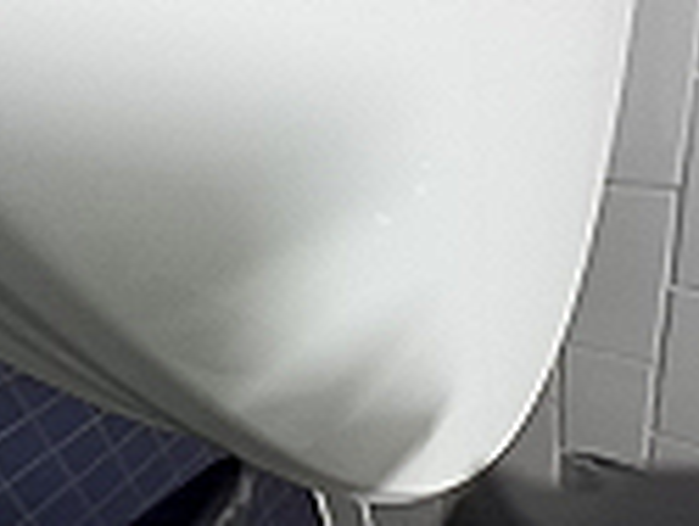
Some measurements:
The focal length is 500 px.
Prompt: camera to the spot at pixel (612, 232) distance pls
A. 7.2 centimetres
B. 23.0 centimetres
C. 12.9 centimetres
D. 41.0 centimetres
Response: D

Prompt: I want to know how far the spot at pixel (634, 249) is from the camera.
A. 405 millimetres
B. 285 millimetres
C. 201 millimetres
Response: A

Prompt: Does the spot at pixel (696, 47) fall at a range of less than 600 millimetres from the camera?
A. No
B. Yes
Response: B

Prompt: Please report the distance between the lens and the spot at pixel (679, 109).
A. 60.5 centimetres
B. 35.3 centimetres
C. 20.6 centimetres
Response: B

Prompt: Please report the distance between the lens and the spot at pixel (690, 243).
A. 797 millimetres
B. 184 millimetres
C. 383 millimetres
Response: C

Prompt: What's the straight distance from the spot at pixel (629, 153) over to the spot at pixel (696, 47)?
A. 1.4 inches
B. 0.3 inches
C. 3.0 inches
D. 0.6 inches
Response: C

